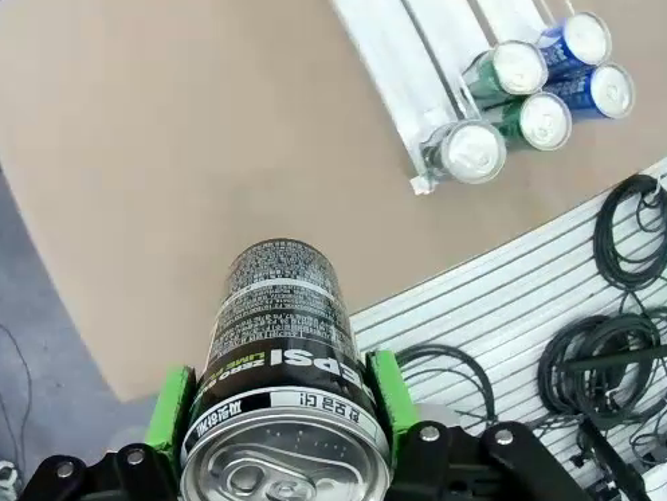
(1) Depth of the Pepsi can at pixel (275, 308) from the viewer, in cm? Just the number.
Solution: 16.0
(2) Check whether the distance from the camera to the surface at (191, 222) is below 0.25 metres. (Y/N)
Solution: N
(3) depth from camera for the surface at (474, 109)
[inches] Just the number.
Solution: 20.1
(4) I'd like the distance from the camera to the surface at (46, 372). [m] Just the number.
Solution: 1.581
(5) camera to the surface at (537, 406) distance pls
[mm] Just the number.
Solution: 753
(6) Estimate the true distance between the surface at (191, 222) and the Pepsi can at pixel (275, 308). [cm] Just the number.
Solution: 42.6
